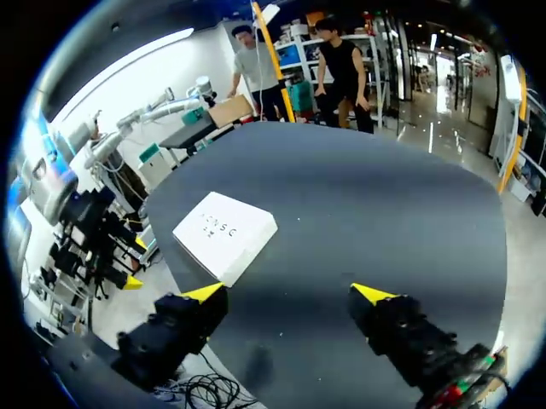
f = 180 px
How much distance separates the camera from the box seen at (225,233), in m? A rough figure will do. 0.31 m
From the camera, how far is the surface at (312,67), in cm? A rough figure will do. 207 cm
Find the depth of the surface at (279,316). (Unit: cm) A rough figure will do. 23 cm
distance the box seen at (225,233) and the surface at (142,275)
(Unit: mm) 1861 mm
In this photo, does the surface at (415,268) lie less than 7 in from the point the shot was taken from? no
